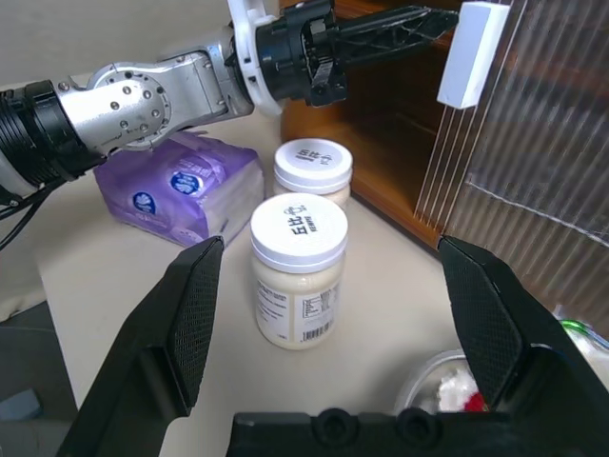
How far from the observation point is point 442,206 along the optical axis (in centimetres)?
30.5

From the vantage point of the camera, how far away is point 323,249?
0.672 ft

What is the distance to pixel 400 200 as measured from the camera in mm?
352

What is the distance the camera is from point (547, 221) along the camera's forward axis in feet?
0.782

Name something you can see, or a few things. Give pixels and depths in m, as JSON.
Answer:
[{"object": "purple box", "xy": [182, 186], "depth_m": 0.301}]

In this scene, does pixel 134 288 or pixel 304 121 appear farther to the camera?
pixel 304 121

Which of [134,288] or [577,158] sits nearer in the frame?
[577,158]

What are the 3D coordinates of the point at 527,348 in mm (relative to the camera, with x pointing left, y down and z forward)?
(-41, 22, 67)

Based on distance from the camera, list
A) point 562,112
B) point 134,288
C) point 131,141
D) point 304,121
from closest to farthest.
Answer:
1. point 562,112
2. point 131,141
3. point 134,288
4. point 304,121

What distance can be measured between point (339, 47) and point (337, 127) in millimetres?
247

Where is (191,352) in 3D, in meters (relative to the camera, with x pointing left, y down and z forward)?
(0.023, 0.027, 0.080)

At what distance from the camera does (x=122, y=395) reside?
62mm

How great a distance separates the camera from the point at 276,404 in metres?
0.230

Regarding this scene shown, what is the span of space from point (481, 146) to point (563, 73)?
6.3 cm

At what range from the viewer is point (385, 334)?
26.9cm

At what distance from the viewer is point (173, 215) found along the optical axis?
0.304m

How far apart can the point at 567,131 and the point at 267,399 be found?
0.777ft

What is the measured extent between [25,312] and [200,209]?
1.123 meters
